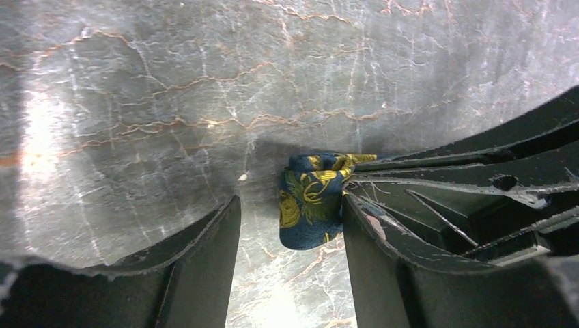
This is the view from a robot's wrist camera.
Operator: The grey veined stone-look tabletop near x=34, y=130 or point x=513, y=221: which one is nearer the camera?
a) the grey veined stone-look tabletop near x=34, y=130
b) point x=513, y=221
Robot: a) the grey veined stone-look tabletop near x=34, y=130
Operator: What distance is point x=315, y=28 from the camera at?
a) 27.1 cm
b) 15.5 cm
c) 47.2 cm
Robot: b) 15.5 cm
Operator: Is point x=33, y=238 at less than 6 cm from the camera?
a) Yes
b) No
Robot: b) No
Operator: How far from the camera would you say point x=48, y=234 is?
a) 6.2 cm
b) 11.4 cm
c) 3.4 cm
Robot: b) 11.4 cm
Operator: What depth would a depth sensor at the camera report for point x=18, y=297?
a) 6.2 cm
b) 1.8 cm
c) 0.9 cm
d) 3.3 cm
Robot: d) 3.3 cm
Operator: closer to camera: point x=425, y=87 or point x=216, y=311?
a) point x=216, y=311
b) point x=425, y=87
Robot: a) point x=216, y=311
